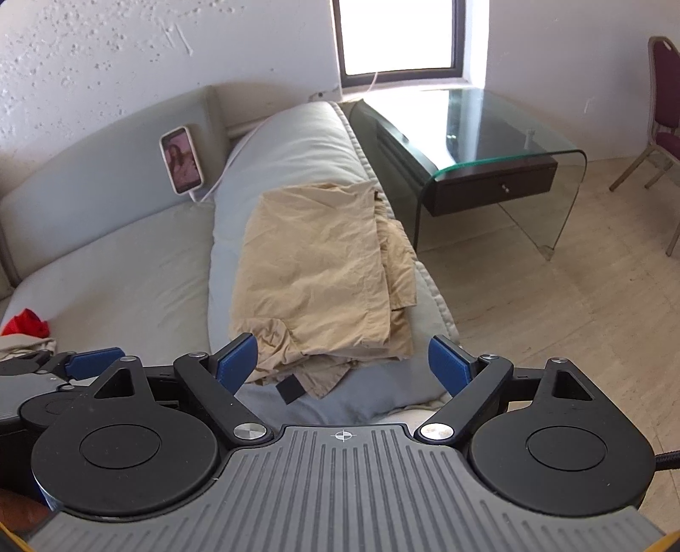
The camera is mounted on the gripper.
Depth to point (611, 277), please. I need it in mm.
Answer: 881 millimetres.
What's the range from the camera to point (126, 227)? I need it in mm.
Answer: 687 millimetres.
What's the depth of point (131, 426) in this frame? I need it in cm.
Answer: 5.0 centimetres.
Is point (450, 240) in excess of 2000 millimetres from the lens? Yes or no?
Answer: No.
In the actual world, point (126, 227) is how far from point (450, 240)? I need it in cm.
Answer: 101.7 centimetres.
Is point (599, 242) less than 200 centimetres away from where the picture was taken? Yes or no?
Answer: Yes.
